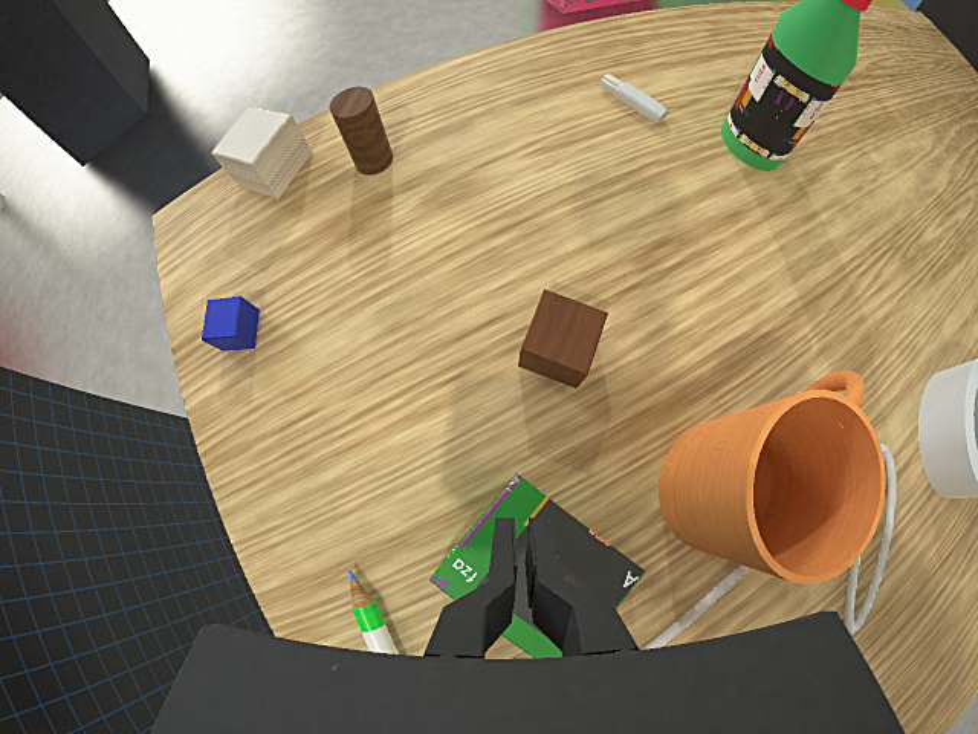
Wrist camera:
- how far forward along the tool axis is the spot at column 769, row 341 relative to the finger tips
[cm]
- The spot at column 769, row 341 is 13.6 centimetres ahead.
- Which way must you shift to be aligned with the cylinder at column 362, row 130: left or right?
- Hmm, left.
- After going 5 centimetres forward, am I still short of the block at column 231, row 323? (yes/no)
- Yes
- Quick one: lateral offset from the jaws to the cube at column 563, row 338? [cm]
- 2.6 centimetres to the right or so.
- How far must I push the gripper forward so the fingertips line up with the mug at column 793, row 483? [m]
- 0.062 metres ahead.
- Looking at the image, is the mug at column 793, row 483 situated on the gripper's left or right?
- Pretty sure it's right.
